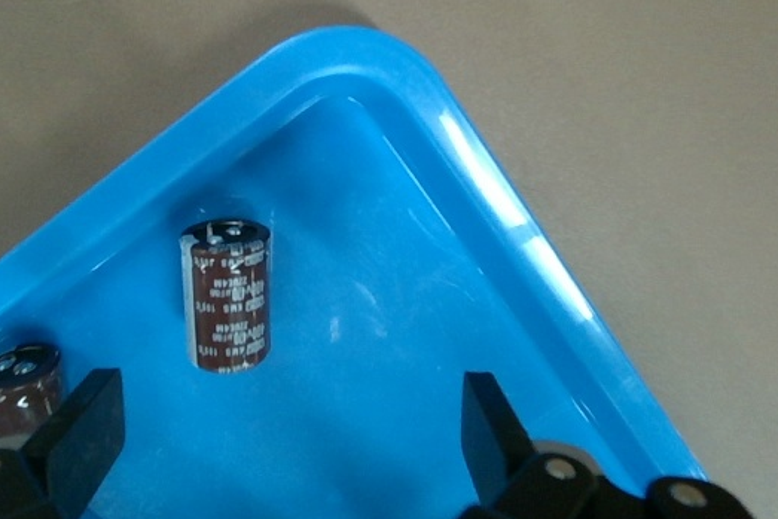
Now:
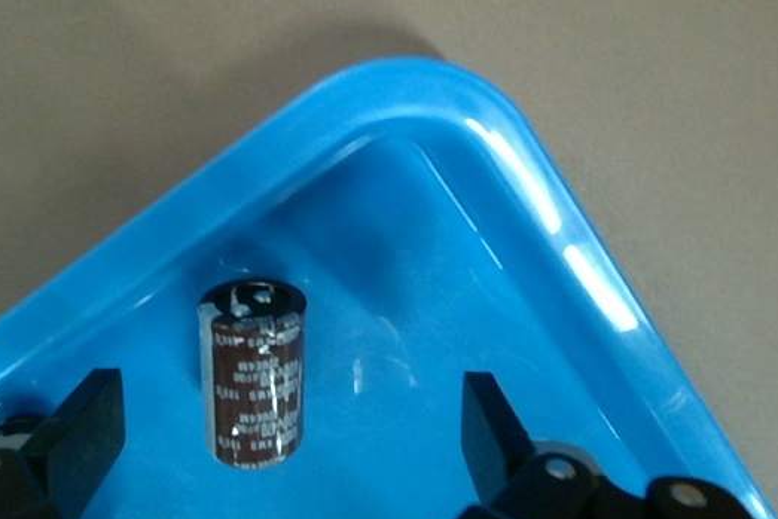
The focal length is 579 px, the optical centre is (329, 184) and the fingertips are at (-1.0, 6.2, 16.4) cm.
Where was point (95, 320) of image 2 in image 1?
[88, 255]
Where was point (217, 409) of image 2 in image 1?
[197, 322]
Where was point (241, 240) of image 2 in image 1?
[214, 185]
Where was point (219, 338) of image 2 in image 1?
[197, 260]
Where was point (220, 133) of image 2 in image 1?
[195, 93]
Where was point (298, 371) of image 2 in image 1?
[264, 289]
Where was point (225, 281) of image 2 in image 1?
[202, 221]
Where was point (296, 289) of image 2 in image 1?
[262, 225]
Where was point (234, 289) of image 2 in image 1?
[209, 224]
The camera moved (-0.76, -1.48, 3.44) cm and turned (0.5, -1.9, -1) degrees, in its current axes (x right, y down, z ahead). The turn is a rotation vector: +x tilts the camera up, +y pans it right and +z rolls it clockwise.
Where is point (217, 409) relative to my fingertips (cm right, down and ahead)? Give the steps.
Match in image 1: (197, 322)
Lens distortion: small
Corrected for the turn = (197, 322) rotated by (-0.5, 1.9, 1) degrees = (214, 324)
Parallax in y = 324 - 409 = -85 px
Pixels from centre = 324 - 184 = 140 px
Depth = (focal length × move down - pixels from centre × move ahead) / parallax = (579 × (-1.48) - 140 × 3.44) / (-85) = (-856.92 - 481.6) / (-85) = -1338.52 / (-85) = 15.7 cm
Right of the camera = (x - centre x) × depth / focal length = (217 - 329) × 15.7 / 579 = -3.0 cm
Down from the camera = (y - centre y) × depth / focal length = (409 - 184) × 15.7 / 579 = 6.1 cm
Offset = (right, down, depth) - fingertips = (-3.0, 6.1, 15.7) - (-1.0, 6.2, 16.4) = (-2.0, -0.1, -0.7) cm
Is that point where the fingertips would close? maybe
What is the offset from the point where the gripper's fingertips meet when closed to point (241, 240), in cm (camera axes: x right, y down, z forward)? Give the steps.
Match in image 1: (214, 185)
Lens distortion: small
Corrected for the turn = (214, 185) rotated by (-0.5, 1.9, 1) degrees = (234, 188)
Parallax in y = 188 - 240 = -52 px
Pixels from centre = 188 - 184 = 4 px
Depth = (focal length × move down - pixels from centre × move ahead) / parallax = (579 × (-1.48) - 4 × 3.44) / (-52) = (-856.92 - 13.76) / (-52) = -870.68 / (-52) = 16.7 cm
Right of the camera = (x - centre x) × depth / focal length = (241 - 329) × 16.7 / 579 = -2.5 cm
Down from the camera = (y - centre y) × depth / focal length = (240 - 184) × 16.7 / 579 = 1.6 cm
Offset = (right, down, depth) - fingertips = (-2.5, 1.6, 16.7) - (-1.0, 6.2, 16.4) = (-1.5, -4.6, 0.3) cm
Is that point where the fingertips would close? no
